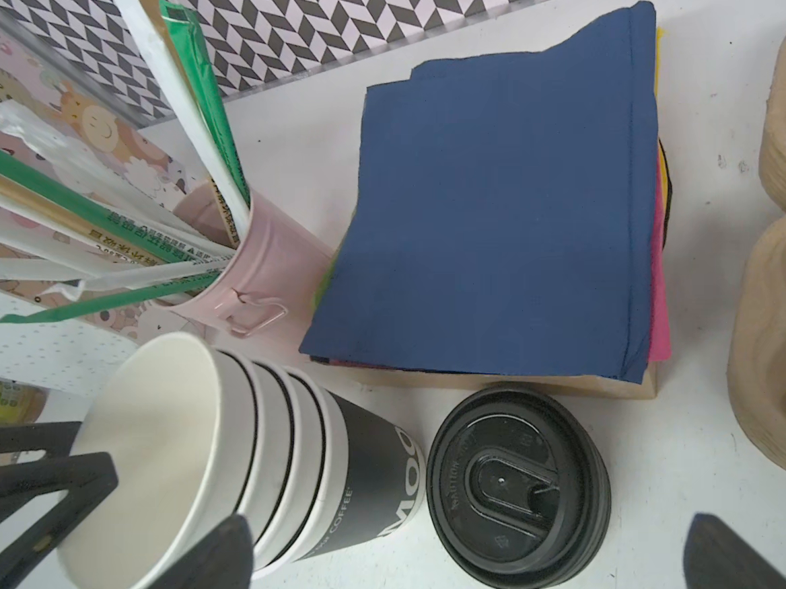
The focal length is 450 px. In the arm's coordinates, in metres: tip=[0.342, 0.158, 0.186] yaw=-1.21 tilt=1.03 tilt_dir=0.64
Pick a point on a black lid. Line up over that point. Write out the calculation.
Black lid: at (516, 486)
Where the gripper would land: (572, 547)
Error right in the image ~ -0.022 m
Error up in the image ~ 0.023 m
Image right, in the arm's axes = (cos(yaw), sin(yaw)) = (cos(-1.21), sin(-1.21)) = (0.353, -0.936)
Image up, in the arm's axes = (-sin(yaw), cos(yaw)) = (0.936, 0.353)
Move = error right * image right + error up * image up = -0.022 * (0.353, -0.936) + 0.023 * (0.936, 0.353) = (0.014, 0.029) m
Target = tip + move = (0.342, 0.158) + (0.014, 0.029) = (0.356, 0.187) m
Distance to move = sqrt(0.014**2 + 0.029**2) = 0.032 m
Already lined up (within 0.02 m)? 0.032 >= 0.02, so no
